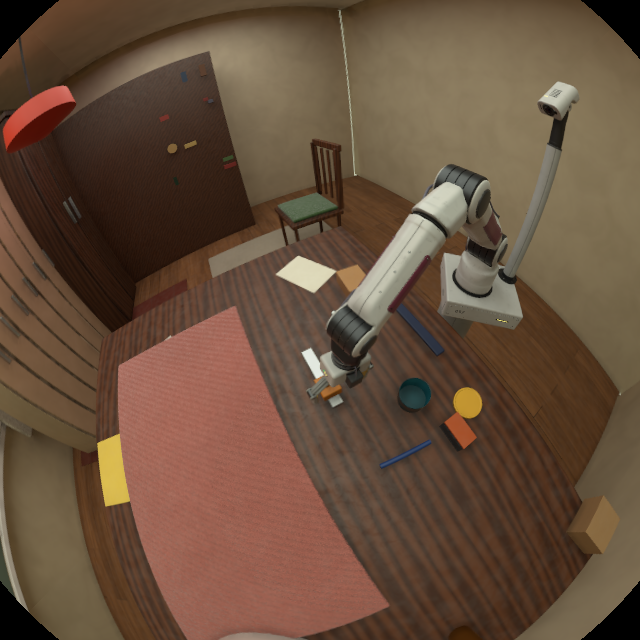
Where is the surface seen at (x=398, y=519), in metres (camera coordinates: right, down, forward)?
(0.208, 0.530, 0.489)

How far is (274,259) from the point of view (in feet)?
3.93

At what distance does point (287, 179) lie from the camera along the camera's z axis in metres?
3.28

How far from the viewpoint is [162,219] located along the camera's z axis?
7.489 feet

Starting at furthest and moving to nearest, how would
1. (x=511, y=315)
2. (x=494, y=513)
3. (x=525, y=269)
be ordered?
(x=525, y=269) > (x=511, y=315) > (x=494, y=513)

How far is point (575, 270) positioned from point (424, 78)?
240.3 cm

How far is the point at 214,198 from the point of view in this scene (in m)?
2.45

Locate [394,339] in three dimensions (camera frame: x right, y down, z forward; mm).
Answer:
(260, 68, 842)

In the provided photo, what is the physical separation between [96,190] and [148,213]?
2.344 ft

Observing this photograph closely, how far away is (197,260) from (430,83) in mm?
3316

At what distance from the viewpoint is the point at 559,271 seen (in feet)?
4.77

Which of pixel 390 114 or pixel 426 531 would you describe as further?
pixel 390 114

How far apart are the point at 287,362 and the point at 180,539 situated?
71.3 cm

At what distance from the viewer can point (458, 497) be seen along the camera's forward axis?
1.615ft

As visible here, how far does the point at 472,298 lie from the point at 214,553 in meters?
1.15

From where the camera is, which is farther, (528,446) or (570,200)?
(570,200)

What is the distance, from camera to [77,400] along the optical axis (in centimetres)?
116.8

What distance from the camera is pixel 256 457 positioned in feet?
2.06

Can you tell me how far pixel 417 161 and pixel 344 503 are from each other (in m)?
3.29

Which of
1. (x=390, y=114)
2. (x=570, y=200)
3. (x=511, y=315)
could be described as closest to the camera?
(x=511, y=315)

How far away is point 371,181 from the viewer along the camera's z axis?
3.50 metres

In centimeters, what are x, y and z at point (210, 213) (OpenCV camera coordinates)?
(-128.8, -125.3, 255.0)

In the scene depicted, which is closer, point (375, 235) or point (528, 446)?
point (528, 446)
